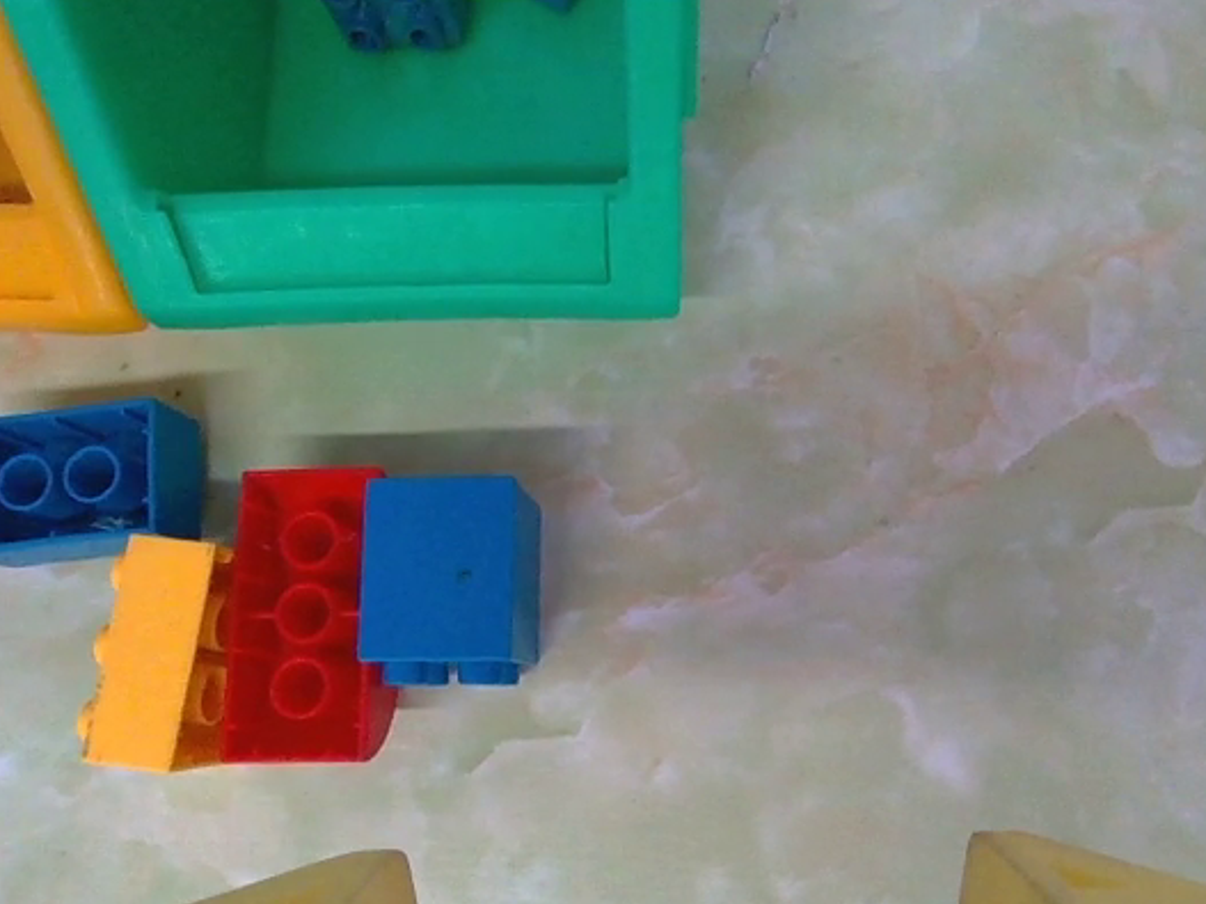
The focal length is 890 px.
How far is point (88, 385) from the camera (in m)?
0.23
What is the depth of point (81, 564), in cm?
22.0
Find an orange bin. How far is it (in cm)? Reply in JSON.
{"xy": [19, 259], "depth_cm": 19.0}
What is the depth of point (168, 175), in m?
0.19
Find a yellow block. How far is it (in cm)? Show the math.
Position in the image: (152, 717)
Edges: (146, 770), (168, 537)
Span in pixels = √((168 − 146)² + (770 − 537)²) = 234 px
Actual span ≈ 4.8 cm
Depth = focal length × actual span ÷ span in pixels = 890 × 4.8 ÷ 234 = 18.3 cm
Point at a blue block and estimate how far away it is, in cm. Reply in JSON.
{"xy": [51, 486], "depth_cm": 20.0}
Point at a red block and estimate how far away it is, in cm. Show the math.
Position in the image: (305, 703)
Edges: (308, 470), (308, 760)
Span in pixels = 760 − 470 = 290 px
Actual span ≈ 6.3 cm
Depth = focal length × actual span ÷ span in pixels = 890 × 6.3 ÷ 290 = 19.3 cm
